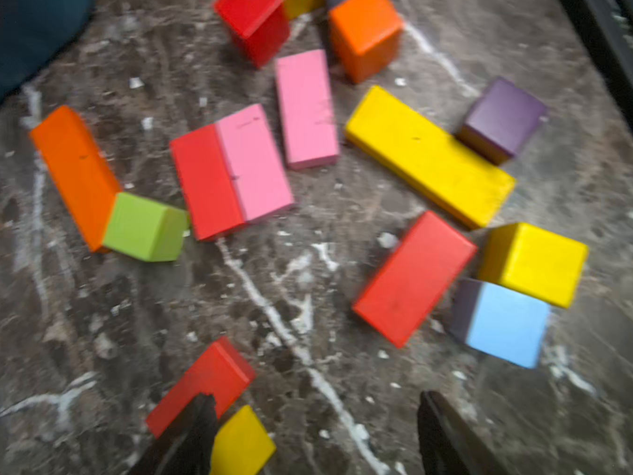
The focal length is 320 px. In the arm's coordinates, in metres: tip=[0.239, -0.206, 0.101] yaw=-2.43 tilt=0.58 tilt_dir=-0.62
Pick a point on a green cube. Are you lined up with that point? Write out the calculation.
Green cube: at (145, 231)
Going straight down, the gripper lands at: (336, 333)
Gap right in the picture ≈ -0.100 m
Gap up in the picture ≈ 0.055 m
Picture right, in the arm's axes = (cos(yaw), sin(yaw)) = (cos(-2.43), sin(-2.43)) = (-0.757, -0.653)
Picture up, in the arm's axes = (-sin(yaw), cos(yaw)) = (0.653, -0.757)
Move = gap right × picture right + gap up × picture up = -0.100 × (-0.757, -0.653) + 0.055 × (0.653, -0.757) = (0.112, 0.024) m
Target = tip + move = (0.239, -0.206) + (0.112, 0.024) = (0.351, -0.182) m
Length of the move = √(0.112² + 0.024²) = 0.115 m
Lined up (within 0.02 m)? 0.115 ≥ 0.02, so no
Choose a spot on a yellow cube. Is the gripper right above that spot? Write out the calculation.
Yellow cube: at (533, 260)
Going straight down, the gripper lands at: (336, 333)
Gap right in the picture ≈ 0.094 m
Gap up in the picture ≈ 0.040 m
Picture right, in the arm's axes = (cos(yaw), sin(yaw)) = (cos(-2.43), sin(-2.43)) = (-0.757, -0.653)
Picture up, in the arm's axes = (-sin(yaw), cos(yaw)) = (0.653, -0.757)
Move = gap right × picture right + gap up × picture up = 0.094 × (-0.757, -0.653) + 0.040 × (0.653, -0.757) = (-0.045, -0.092) m
Target = tip + move = (0.239, -0.206) + (-0.045, -0.092) = (0.194, -0.298) m
Length of the move = √((-0.045)² + (-0.092)²) = 0.102 m
Lined up (within 0.02 m)? 0.102 ≥ 0.02, so no
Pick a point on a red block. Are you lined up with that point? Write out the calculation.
Red block: at (420, 270)
Going straight down, the gripper lands at: (336, 333)
Gap right in the picture ≈ 0.043 m
Gap up in the picture ≈ 0.035 m
Picture right, in the arm's axes = (cos(yaw), sin(yaw)) = (cos(-2.43), sin(-2.43)) = (-0.757, -0.653)
Picture up, in the arm's axes = (-sin(yaw), cos(yaw)) = (0.653, -0.757)
Move = gap right × picture right + gap up × picture up = 0.043 × (-0.757, -0.653) + 0.035 × (0.653, -0.757) = (-0.010, -0.055) m
Target = tip + move = (0.239, -0.206) + (-0.010, -0.055) = (0.229, -0.261) m
Length of the move = √((-0.010)² + (-0.055)²) = 0.056 m
Lined up (within 0.02 m)? 0.056 ≥ 0.02, so no
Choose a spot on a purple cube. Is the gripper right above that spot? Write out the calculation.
Purple cube: at (502, 121)
Going straight down, the gripper lands at: (336, 333)
Gap right in the picture ≈ 0.084 m
Gap up in the picture ≈ 0.102 m
Picture right, in the arm's axes = (cos(yaw), sin(yaw)) = (cos(-2.43), sin(-2.43)) = (-0.757, -0.653)
Picture up, in the arm's axes = (-sin(yaw), cos(yaw)) = (0.653, -0.757)
Move = gap right × picture right + gap up × picture up = 0.084 × (-0.757, -0.653) + 0.102 × (0.653, -0.757) = (0.003, -0.132) m
Target = tip + move = (0.239, -0.206) + (0.003, -0.132) = (0.242, -0.338) m
Length of the move = √(0.003² + (-0.132)²) = 0.132 m
Lined up (within 0.02 m)? 0.132 ≥ 0.02, so no
